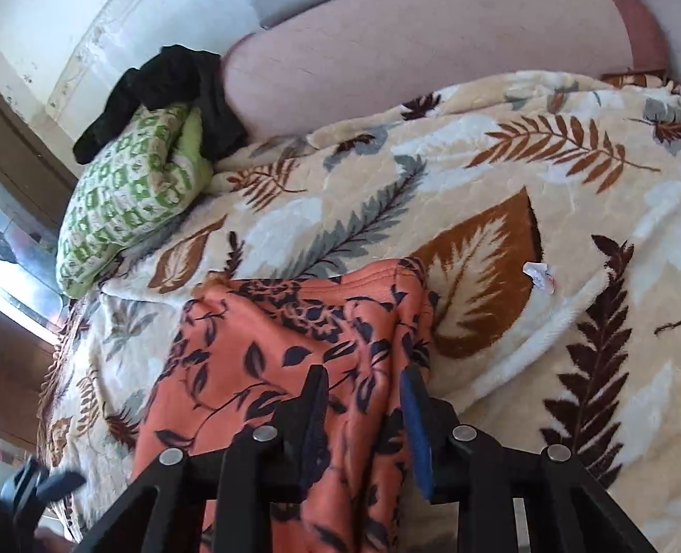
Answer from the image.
(1) Estimate the real-world distance between the green patterned cushion at (128,199) and point (345,106).
1: 18.3 centimeters
2: 79.2 centimeters
3: 8.8 centimeters
4: 38.0 centimeters
Solution: 4: 38.0 centimeters
(2) how much further back is point (494,358) compared to point (548,399)
1: 3.3 centimeters
2: 1.6 centimeters
Solution: 1: 3.3 centimeters
(3) Which is the closer of the two, point (466,250) or the green patterned cushion at (128,199)?
1: point (466,250)
2: the green patterned cushion at (128,199)
Solution: 1: point (466,250)
(4) From where this photo was taken, how far away is point (578,204)?
1: 38.8 centimeters
2: 21.0 centimeters
Solution: 2: 21.0 centimeters
(5) Point (125,157) is how far from the camera?
1: 84.6 centimeters
2: 42.9 centimeters
Solution: 2: 42.9 centimeters
(6) Where along the depth axis is point (345,106), counting from the camera?
1: 20.8 centimeters
2: 40.4 centimeters
Solution: 2: 40.4 centimeters
(7) Please verify whether the lens is less than 100 centimeters from point (197,140).
1: No
2: Yes
Solution: 2: Yes
(8) how far apart point (548,399) and point (197,140)
1: 59.5 centimeters
2: 28.0 centimeters
3: 13.2 centimeters
Solution: 1: 59.5 centimeters
